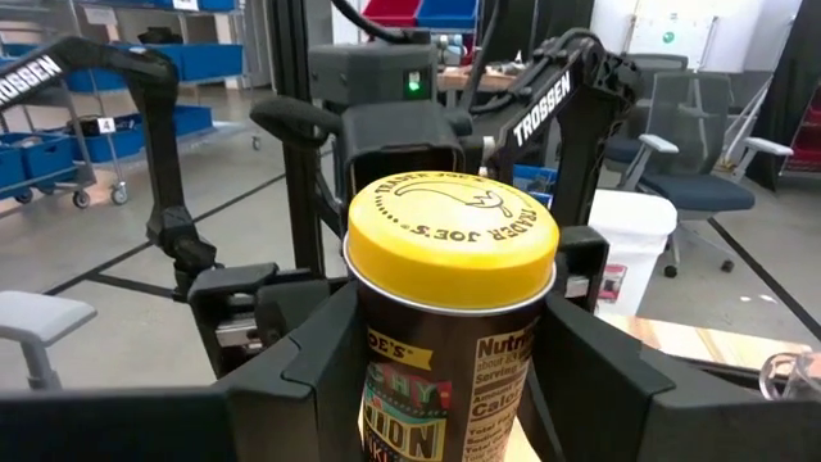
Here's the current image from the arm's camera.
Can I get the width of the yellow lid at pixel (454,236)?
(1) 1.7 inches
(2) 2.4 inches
(1) 1.7 inches

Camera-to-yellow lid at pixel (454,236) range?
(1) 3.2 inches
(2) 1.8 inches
(1) 3.2 inches

